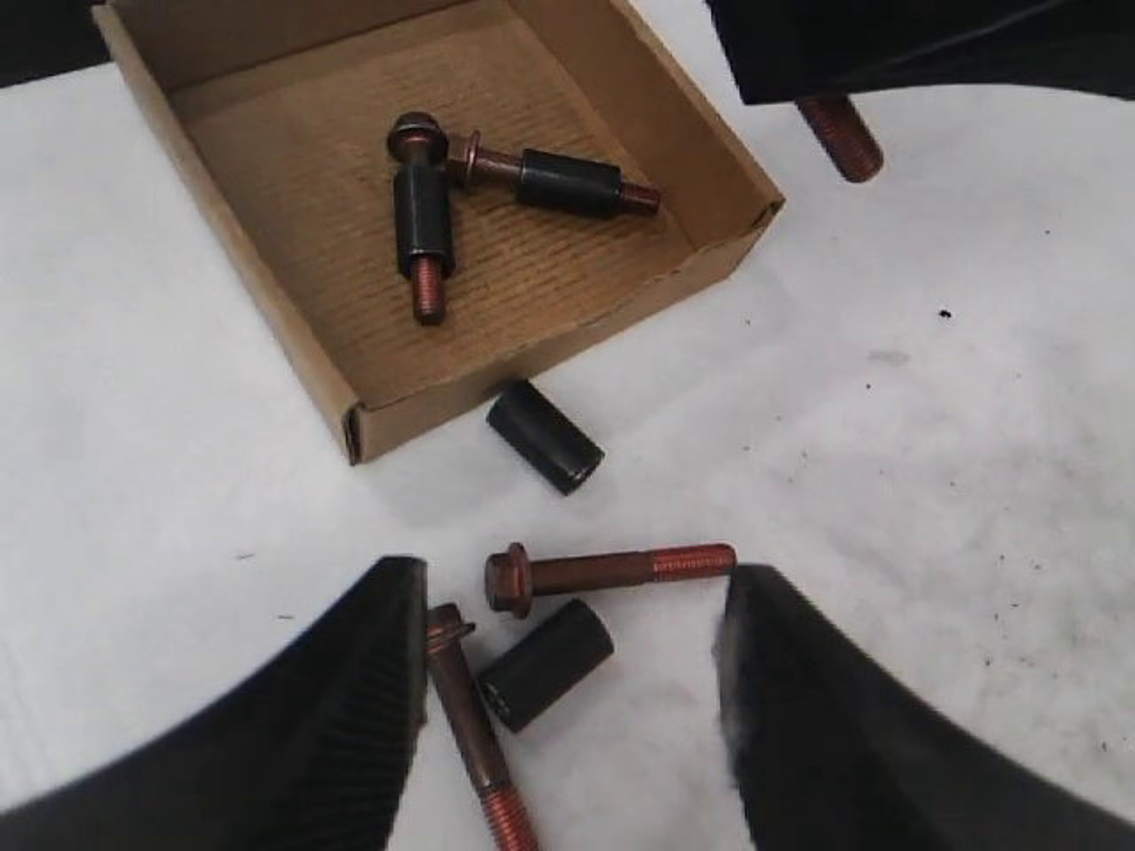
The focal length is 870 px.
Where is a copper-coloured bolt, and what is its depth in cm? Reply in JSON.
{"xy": [557, 181], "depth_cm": 29.8}
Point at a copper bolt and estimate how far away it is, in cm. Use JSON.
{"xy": [834, 116], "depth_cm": 18.3}
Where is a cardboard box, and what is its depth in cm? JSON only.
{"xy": [273, 98], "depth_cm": 30.6}
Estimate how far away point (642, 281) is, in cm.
30.4
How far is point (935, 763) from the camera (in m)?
0.07
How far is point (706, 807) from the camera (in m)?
0.23
